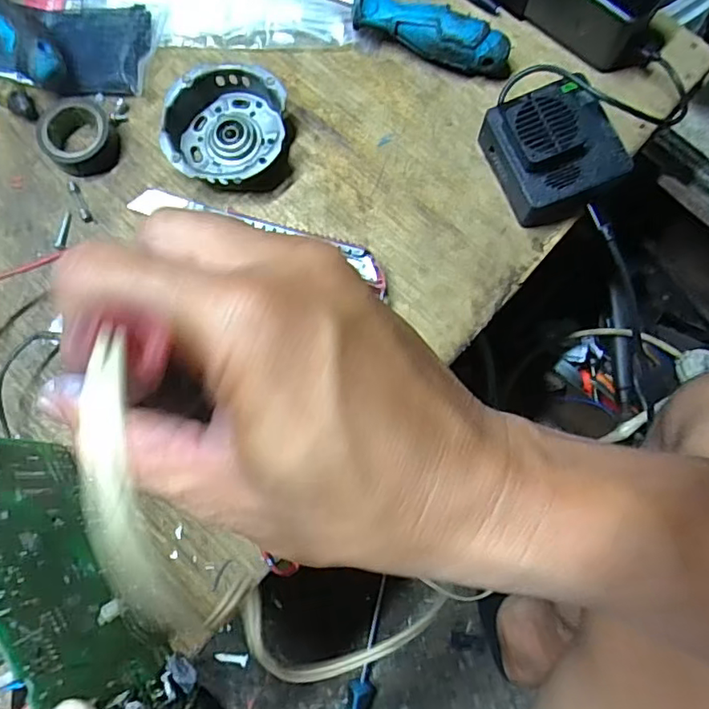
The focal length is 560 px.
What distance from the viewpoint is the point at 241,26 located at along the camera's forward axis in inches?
16.25

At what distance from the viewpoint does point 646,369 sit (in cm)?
55.8

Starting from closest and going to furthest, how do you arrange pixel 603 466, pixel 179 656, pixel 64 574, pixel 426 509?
1. pixel 426 509
2. pixel 603 466
3. pixel 64 574
4. pixel 179 656

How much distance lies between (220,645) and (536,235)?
570 mm

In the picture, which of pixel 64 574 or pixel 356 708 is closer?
pixel 64 574

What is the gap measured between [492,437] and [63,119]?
15.29 inches

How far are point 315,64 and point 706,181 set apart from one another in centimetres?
37.8

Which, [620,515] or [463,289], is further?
[463,289]

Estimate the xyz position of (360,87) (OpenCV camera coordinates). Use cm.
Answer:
(0.4, -19.3, 40.7)

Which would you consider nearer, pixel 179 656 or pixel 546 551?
pixel 546 551

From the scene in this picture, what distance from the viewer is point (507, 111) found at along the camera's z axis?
357 millimetres

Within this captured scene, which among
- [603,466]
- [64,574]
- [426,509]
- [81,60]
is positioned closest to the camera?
[426,509]

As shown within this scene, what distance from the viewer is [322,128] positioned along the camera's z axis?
402 mm

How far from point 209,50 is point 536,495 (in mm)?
408

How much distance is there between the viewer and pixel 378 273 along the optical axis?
0.370m

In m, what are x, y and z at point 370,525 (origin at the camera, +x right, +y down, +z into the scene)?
(0.004, 0.042, 0.137)

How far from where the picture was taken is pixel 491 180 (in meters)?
0.393

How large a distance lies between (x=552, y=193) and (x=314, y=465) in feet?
0.964

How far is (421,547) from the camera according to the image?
0.463ft

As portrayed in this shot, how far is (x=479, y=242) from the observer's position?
387 millimetres

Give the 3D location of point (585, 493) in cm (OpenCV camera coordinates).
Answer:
(6.1, 3.7, 14.8)

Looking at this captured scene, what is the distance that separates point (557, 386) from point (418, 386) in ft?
1.548

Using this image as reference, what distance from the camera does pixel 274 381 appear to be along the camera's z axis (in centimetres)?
12.7
